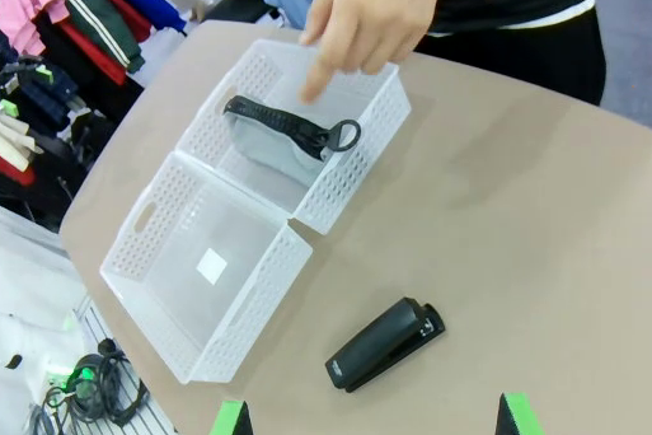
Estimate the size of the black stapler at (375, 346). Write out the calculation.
Actual span ≈ 12.1 cm
Edges: (330, 377), (434, 308)
Span in pixels = sqrt((434 - 330)^2 + (377 - 308)^2) = 125 px
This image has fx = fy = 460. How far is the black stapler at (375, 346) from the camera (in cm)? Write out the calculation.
Depth = focal length * actual span / span in pixels = 460 * 12.1 / 125 = 44.5 cm
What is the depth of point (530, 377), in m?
0.392
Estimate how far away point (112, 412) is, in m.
0.806
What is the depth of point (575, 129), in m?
0.447
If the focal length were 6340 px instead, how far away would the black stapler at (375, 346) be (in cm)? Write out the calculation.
Depth = focal length * actual span / span in pixels = 6340 * 12.1 / 125 = 613.7 cm
